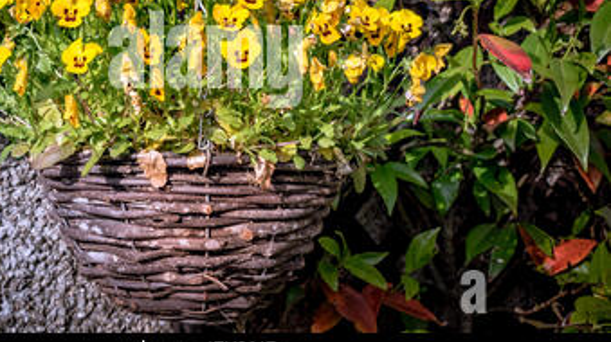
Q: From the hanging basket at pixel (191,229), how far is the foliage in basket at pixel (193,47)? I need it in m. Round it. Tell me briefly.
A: I'd say 0.17 m.
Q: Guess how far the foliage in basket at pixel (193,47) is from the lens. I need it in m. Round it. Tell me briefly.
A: Its depth is about 1.03 m.
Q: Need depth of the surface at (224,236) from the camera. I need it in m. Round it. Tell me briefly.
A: Estimated at 1.05 m.
